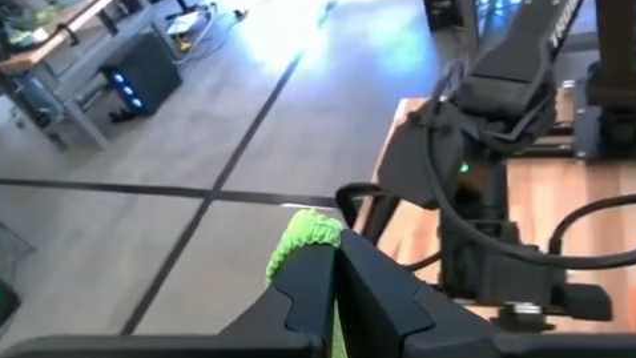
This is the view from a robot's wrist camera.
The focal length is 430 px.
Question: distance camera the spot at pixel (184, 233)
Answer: That's 2.309 meters.

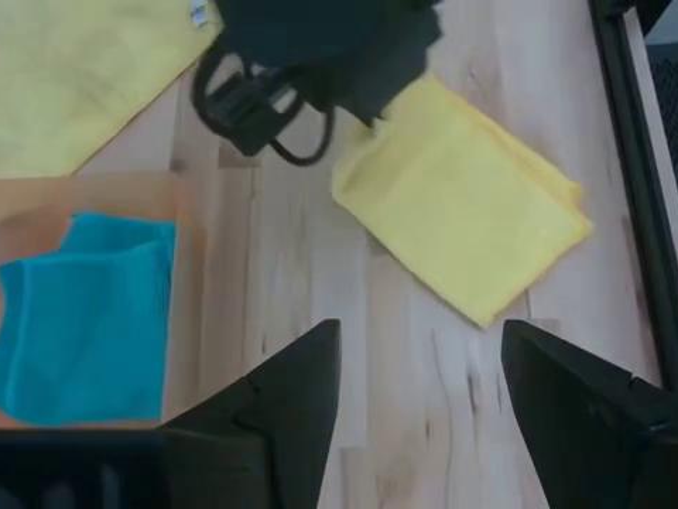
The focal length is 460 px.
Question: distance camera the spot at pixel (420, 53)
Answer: That's 0.237 meters.

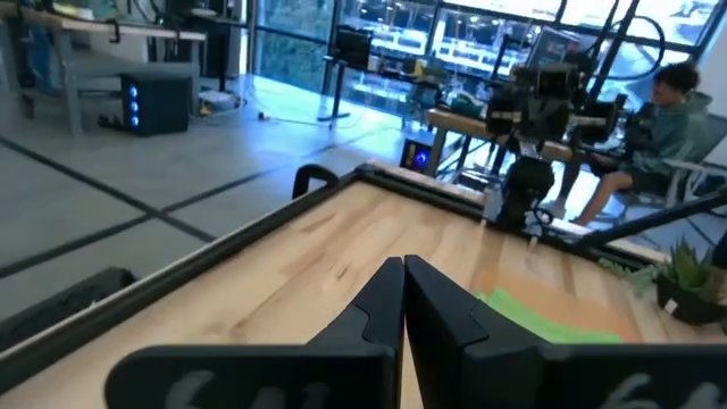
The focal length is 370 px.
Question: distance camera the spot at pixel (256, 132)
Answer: That's 3.963 meters.

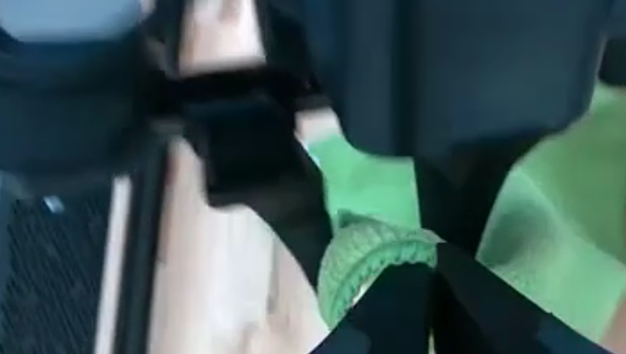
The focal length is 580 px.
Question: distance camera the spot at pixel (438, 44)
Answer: That's 0.092 meters.

